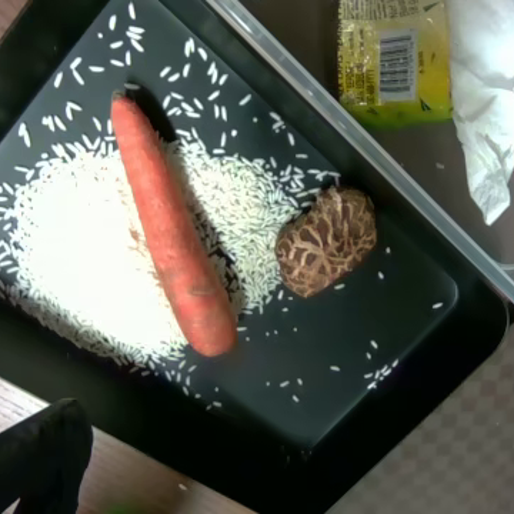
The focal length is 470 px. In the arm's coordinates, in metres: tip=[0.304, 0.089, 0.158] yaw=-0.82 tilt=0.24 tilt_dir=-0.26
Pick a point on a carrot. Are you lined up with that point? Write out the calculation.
Carrot: at (197, 297)
Where the gripper would land: (245, 221)
Gap right in the picture ≈ -0.027 m
Gap up in the picture ≈ -0.031 m
Picture right, in the arm's axes = (cos(yaw), sin(yaw)) = (cos(-0.82), sin(-0.82)) = (0.682, -0.731)
Picture up, in the arm's axes = (-sin(yaw), cos(yaw)) = (0.731, 0.682)
Move = gap right × picture right + gap up × picture up = -0.027 × (0.682, -0.731) + (-0.031) × (0.731, 0.682) = (-0.041, -0.001) m
New position = tip + move = (0.304, 0.089) + (-0.041, -0.001) = (0.263, 0.088) m
Length of the move = √((-0.041)² + (-0.001)²) = 0.041 m
Lined up (within 0.02 m)? 0.041 ≥ 0.02, so no
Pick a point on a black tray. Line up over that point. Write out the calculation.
Black tray: at (280, 451)
Where the gripper would land: (245, 221)
Gap right in the picture ≈ 0.018 m
Gap up in the picture ≈ -0.161 m
Picture right, in the arm's axes = (cos(yaw), sin(yaw)) = (cos(-0.82), sin(-0.82)) = (0.682, -0.731)
Picture up, in the arm's axes = (-sin(yaw), cos(yaw)) = (0.731, 0.682)
Move = gap right × picture right + gap up × picture up = 0.018 × (0.682, -0.731) + (-0.161) × (0.731, 0.682) = (-0.105, -0.123) m
New position = tip + move = (0.304, 0.089) + (-0.105, -0.123) = (0.199, -0.034) m
Length of the move = √((-0.105)² + (-0.123)²) = 0.162 m
Lined up before moving (within 0.02 m)? 0.162 ≥ 0.02, so no
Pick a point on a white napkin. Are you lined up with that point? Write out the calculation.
White napkin: at (509, 33)
Where the gripper would land: (245, 221)
Gap right in the picture ≈ 0.126 m
Gap up in the picture ≈ 0.093 m
Picture right, in the arm's axes = (cos(yaw), sin(yaw)) = (cos(-0.82), sin(-0.82)) = (0.682, -0.731)
Picture up, in the arm's axes = (-sin(yaw), cos(yaw)) = (0.731, 0.682)
Move = gap right × picture right + gap up × picture up = 0.126 × (0.682, -0.731) + 0.093 × (0.731, 0.682) = (0.154, -0.029) m
New position = tip + move = (0.304, 0.089) + (0.154, -0.029) = (0.458, 0.060) m
Length of the move = √(0.154² + (-0.029)²) = 0.157 m
Lined up (within 0.02 m)? 0.157 ≥ 0.02, so no
